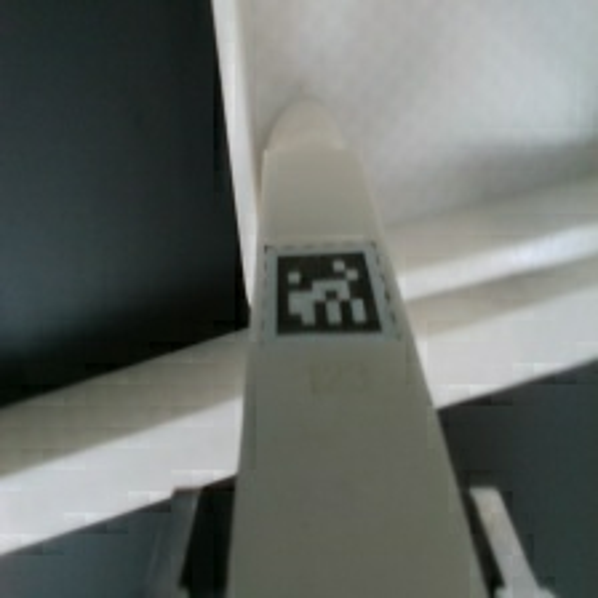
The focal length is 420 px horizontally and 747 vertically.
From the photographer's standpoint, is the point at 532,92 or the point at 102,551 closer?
the point at 532,92

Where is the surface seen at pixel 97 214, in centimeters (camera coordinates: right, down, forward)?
(-8.4, -1.8, 17.2)

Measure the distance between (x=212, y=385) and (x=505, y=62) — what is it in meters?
0.132

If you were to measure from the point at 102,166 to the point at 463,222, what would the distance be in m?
0.142

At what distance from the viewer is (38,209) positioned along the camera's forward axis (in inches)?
6.66

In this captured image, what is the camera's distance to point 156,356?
0.629 ft

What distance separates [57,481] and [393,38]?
0.521ft

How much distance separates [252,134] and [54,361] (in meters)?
0.114

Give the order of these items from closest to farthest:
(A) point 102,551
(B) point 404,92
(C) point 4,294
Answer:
(B) point 404,92
(C) point 4,294
(A) point 102,551

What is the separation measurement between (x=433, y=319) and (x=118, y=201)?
126mm

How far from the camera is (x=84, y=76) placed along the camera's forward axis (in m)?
0.158

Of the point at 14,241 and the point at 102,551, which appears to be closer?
the point at 14,241

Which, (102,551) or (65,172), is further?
(102,551)

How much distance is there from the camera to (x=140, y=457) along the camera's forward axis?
16.7cm

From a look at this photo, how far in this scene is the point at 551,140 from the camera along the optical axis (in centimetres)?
16.4

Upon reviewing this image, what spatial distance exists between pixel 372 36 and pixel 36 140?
0.129 m

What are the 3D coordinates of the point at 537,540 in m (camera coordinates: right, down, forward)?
(0.136, 0.081, 0.246)

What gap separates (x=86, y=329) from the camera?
7.30 inches

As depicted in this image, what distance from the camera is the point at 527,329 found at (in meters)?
0.158

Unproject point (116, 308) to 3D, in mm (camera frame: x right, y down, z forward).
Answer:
(-81, 3, 184)

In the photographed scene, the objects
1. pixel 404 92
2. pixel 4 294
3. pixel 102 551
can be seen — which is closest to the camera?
pixel 404 92

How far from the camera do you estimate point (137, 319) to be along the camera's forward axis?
0.186 m

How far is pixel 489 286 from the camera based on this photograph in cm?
15.8
